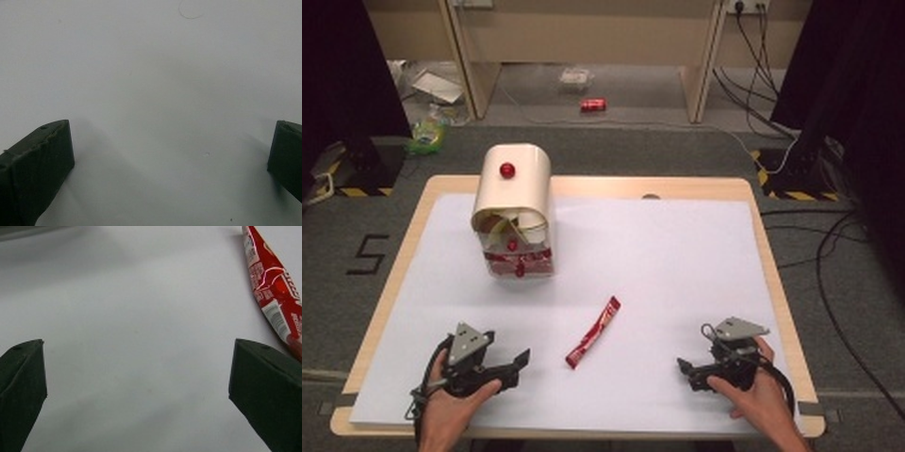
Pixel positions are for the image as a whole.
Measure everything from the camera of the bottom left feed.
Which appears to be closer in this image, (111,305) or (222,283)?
(111,305)

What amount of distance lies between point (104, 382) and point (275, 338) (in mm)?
114

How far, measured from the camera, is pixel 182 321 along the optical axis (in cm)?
16.8

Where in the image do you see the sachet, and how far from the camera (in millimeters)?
(275, 291), 184 millimeters

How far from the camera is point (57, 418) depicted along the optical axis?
0.373ft

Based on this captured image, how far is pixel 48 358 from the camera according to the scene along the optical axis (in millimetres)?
131

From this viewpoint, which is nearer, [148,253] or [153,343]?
[153,343]

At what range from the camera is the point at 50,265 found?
0.574 feet

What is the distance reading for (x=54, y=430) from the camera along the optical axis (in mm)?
111

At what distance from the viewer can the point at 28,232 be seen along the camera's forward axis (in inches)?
7.56

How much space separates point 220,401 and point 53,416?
3.28 inches

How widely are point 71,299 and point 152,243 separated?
9.3cm

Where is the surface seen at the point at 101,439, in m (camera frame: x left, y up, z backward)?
(0.022, -0.044, -0.113)

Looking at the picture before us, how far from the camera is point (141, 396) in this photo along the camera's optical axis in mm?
130

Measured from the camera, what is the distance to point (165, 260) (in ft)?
0.67

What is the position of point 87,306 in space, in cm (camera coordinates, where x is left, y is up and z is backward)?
(4.0, 2.0, -15.8)

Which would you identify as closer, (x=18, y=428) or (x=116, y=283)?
(x=18, y=428)

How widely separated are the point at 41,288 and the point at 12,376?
108 mm
